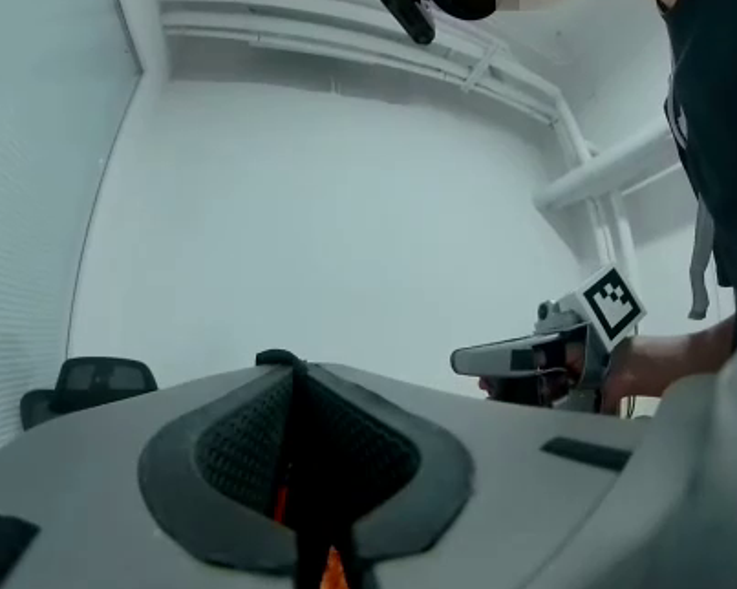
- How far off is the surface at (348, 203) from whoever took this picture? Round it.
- 143 cm
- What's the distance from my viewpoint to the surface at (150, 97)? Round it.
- 92 cm
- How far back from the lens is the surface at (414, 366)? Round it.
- 147 cm
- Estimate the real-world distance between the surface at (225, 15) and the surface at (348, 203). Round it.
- 128 cm
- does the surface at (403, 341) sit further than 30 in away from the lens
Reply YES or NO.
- YES
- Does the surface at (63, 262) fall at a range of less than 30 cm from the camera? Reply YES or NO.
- NO
